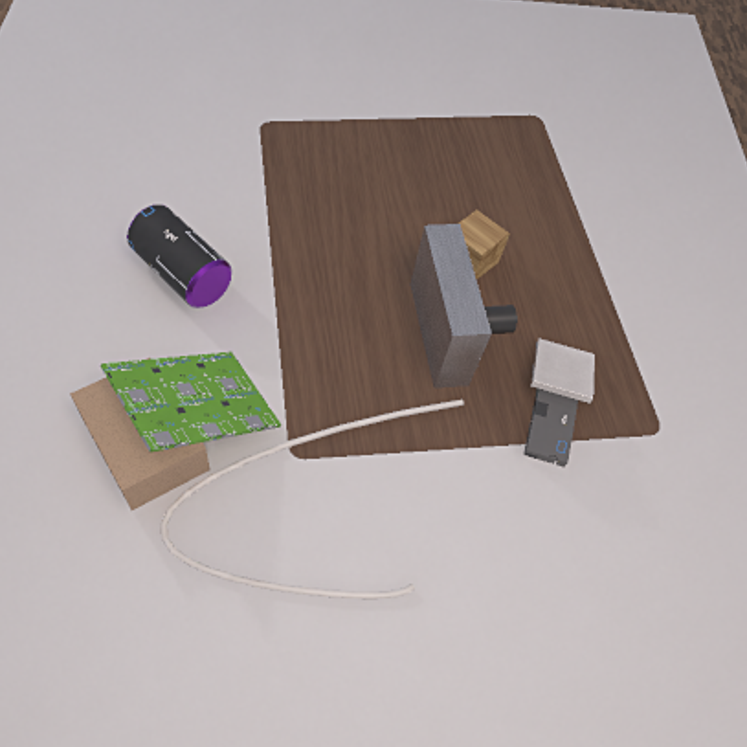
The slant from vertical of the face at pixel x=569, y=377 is 76°.
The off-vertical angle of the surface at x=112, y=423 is 90°.
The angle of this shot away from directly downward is 34°.
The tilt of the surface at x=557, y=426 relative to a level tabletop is 0°.
